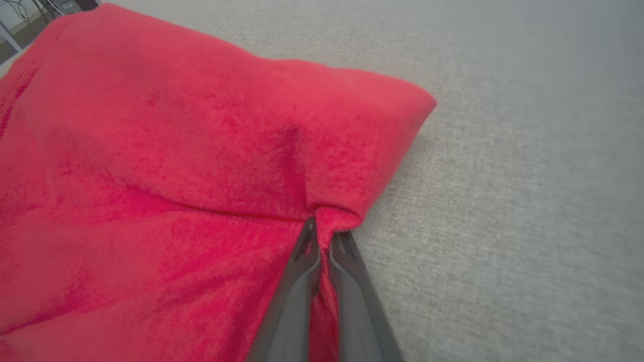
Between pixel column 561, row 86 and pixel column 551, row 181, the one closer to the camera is pixel column 551, row 181.
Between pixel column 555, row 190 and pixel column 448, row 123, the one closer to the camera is pixel column 555, row 190.
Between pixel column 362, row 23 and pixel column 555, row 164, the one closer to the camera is pixel column 555, row 164.
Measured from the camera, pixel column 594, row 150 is 10 cm away.
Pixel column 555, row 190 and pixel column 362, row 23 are 17 cm apart.
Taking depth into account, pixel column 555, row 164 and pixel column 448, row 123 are 5 cm apart.
